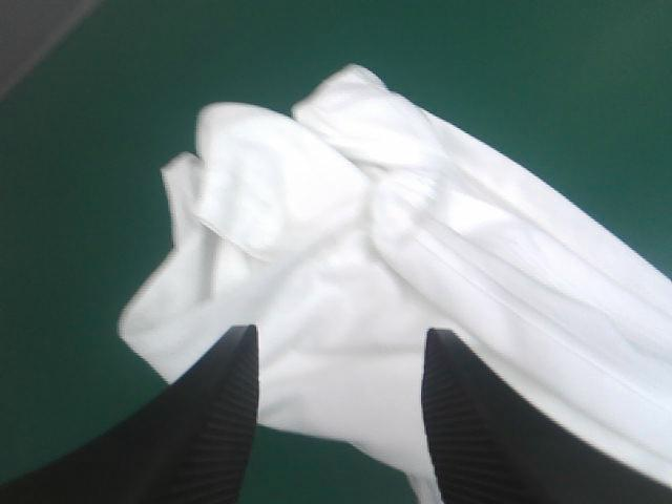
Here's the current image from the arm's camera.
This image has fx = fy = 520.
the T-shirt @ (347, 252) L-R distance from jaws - right: 5 mm
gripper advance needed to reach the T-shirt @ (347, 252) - 158 mm
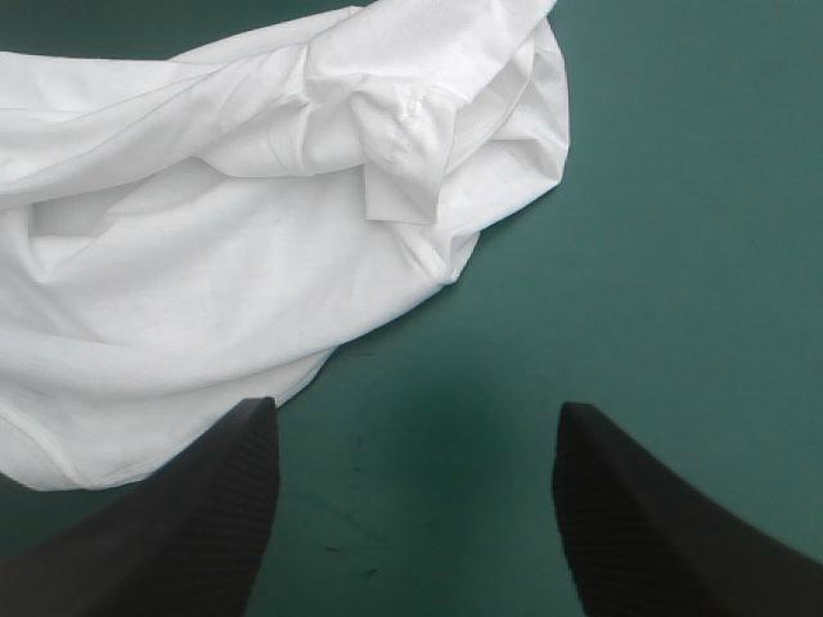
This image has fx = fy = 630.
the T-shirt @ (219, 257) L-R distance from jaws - left: 91 mm
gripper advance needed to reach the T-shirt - 178 mm
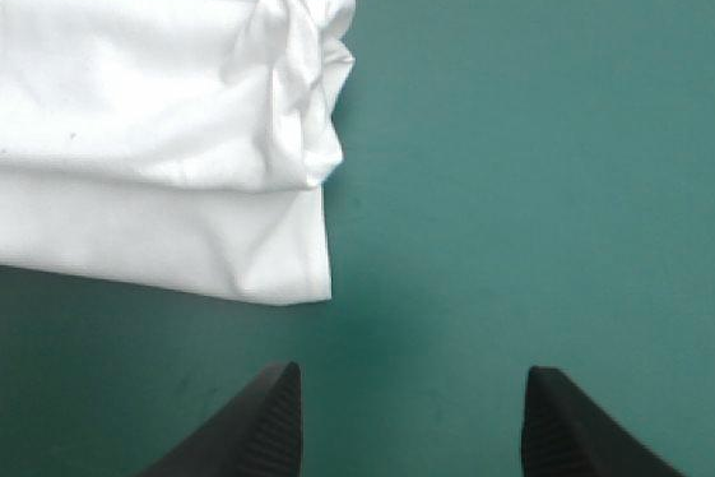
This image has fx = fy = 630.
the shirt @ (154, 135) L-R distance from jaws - left: 98 mm
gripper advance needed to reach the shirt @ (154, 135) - 137 mm
